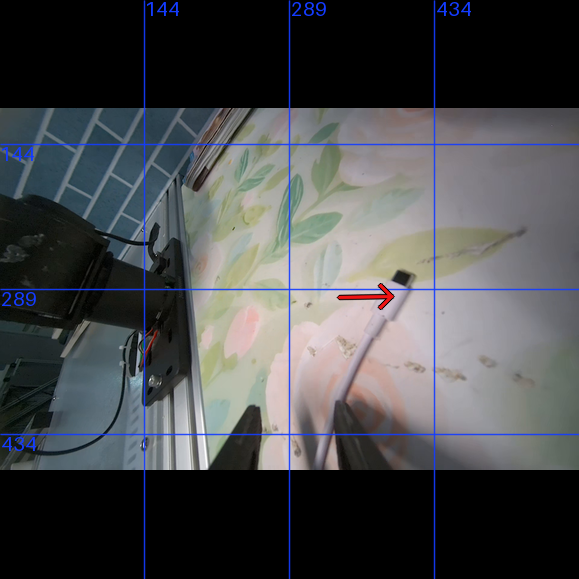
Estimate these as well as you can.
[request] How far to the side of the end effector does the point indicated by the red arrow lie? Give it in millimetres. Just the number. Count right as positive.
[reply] 49
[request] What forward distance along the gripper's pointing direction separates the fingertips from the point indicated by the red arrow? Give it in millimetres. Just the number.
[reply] 29
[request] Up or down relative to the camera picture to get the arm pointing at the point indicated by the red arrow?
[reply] up
